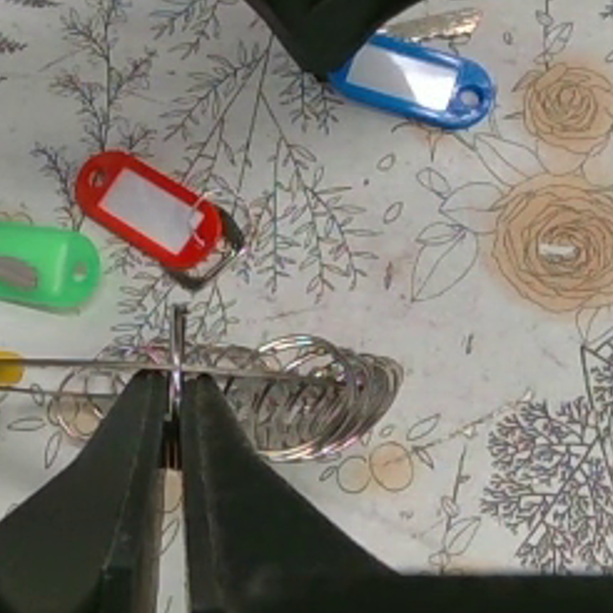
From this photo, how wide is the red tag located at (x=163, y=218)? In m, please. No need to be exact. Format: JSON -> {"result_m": 0.02}
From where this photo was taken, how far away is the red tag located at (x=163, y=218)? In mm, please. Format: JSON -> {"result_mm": 280}
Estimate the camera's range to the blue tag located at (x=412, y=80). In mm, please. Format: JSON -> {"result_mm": 280}
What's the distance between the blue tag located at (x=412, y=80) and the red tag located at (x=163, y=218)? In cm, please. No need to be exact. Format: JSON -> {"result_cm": 8}
